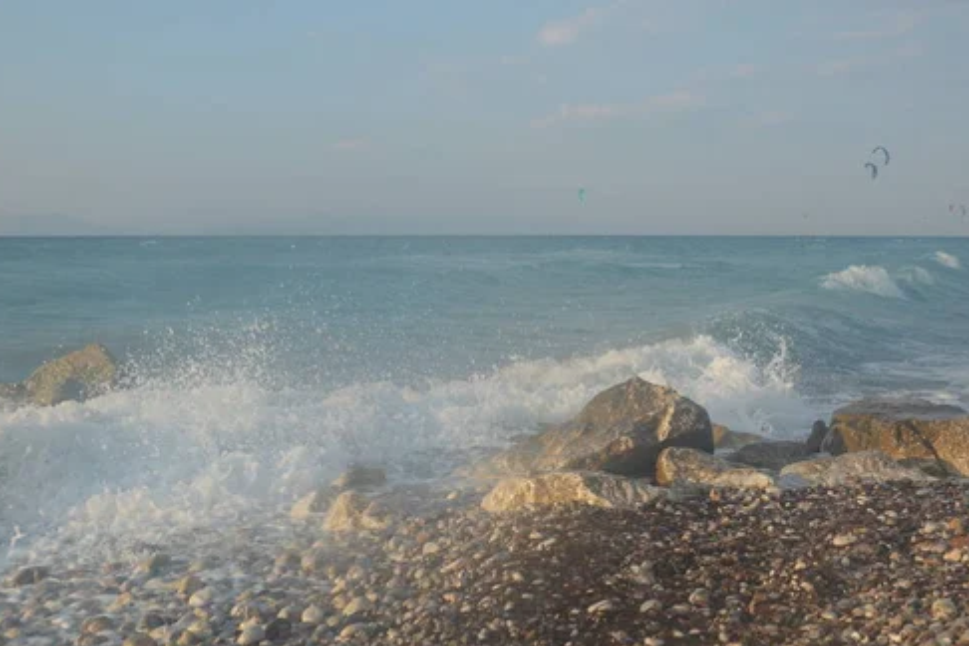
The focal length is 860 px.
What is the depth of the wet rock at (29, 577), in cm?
702.9
